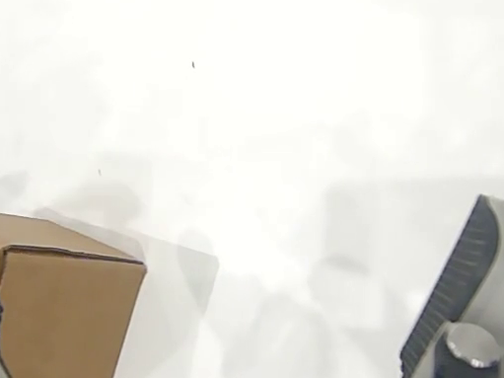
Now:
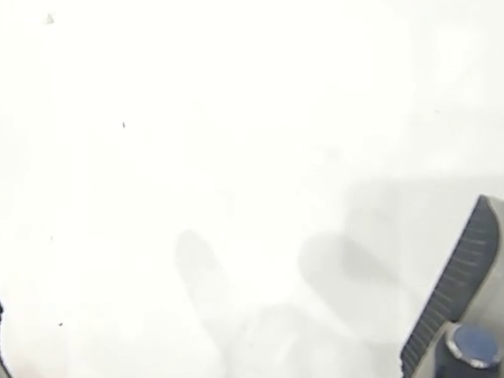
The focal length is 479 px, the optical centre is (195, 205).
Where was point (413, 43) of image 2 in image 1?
out of view
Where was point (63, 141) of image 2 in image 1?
[113, 84]
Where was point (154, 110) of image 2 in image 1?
[220, 64]
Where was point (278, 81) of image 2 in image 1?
[363, 53]
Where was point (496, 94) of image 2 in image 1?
out of view
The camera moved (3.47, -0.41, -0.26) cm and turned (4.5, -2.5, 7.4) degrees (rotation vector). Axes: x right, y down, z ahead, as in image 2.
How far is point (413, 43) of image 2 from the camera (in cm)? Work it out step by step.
Same point in image 1: out of view, so can't triangulate
Depth by eye ≈ 17.0 cm
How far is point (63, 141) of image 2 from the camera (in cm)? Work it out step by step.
Same point in image 1: (113, 84)
Lens distortion: small
With the camera's turn undone = (113, 84) rotated by (-4.5, 2.5, -7.4) degrees = (123, 134)
Shift in x = 123 - 63 = 60 px
Pixels from centre = 123 - 195 = -72 px
Depth = (focal length * move right - pixels from centre * move ahead) / shift = (479 * 3.47 - (-72) * (-0.26)) / 60 = (1662.13 - 18.72) / 60 = 1643.41 / 60 = 27.4 cm
